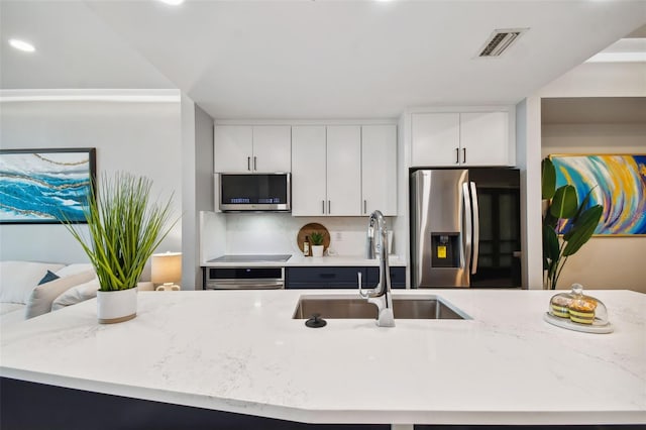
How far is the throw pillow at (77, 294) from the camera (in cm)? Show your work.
Opposite edges: (52, 305), (98, 286)
Actual size ≈ 36.0 cm
Apparent size = sqrt((98 - 52)^2 + (305 - 286)^2) = 50 px
Focal length ≈ 290 px
Depth = focal length * actual size / apparent size = 290 * 36.0 / 50 = 208.8 cm
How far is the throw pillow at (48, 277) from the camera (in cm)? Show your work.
Opposite edges: (37, 284), (59, 277)
Actual size ≈ 23.1 cm
Apparent size = sqrt((59 - 37)^2 + (284 - 277)^2) = 23 px
Depth = focal length * actual size / apparent size = 290 * 23.1 / 23 = 291.3 cm
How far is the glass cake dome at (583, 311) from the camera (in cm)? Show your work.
Opposite edges: (544, 315), (608, 315)
Actual size ≈ 22.3 cm
Apparent size = 608 - 544 = 64 px
Depth = focal length * actual size / apparent size = 290 * 22.3 / 64 = 101.0 cm
